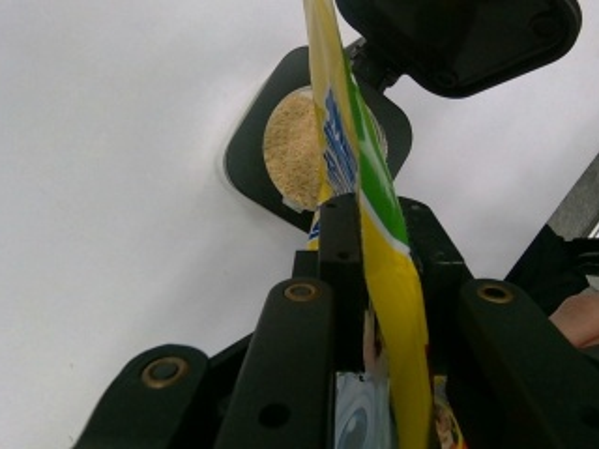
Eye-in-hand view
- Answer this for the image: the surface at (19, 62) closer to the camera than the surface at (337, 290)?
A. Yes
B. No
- B
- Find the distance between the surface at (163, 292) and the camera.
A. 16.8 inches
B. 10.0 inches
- B
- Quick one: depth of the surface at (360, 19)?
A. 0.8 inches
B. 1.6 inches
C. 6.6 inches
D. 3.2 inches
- C
